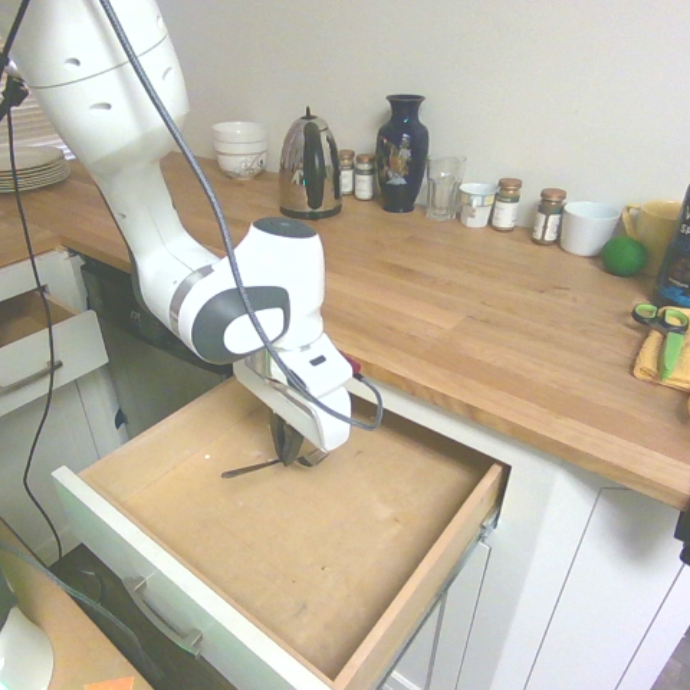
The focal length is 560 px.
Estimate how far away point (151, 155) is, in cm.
43.6
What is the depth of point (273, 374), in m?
0.648
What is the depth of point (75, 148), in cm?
43.3
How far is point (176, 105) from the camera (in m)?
0.419
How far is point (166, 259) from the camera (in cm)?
60.2
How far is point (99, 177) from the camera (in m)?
0.487
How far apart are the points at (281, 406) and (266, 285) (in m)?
0.197
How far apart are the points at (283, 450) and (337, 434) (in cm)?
13.3
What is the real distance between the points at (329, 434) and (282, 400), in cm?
8.7
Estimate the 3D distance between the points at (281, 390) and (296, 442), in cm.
9.1
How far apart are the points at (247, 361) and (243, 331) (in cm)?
19.1
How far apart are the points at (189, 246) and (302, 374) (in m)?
0.188
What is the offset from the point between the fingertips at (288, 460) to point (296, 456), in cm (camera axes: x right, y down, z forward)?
1.2, -0.8, -0.9
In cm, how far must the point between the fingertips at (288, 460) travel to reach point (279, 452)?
2.2
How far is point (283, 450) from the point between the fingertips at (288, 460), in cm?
3.1
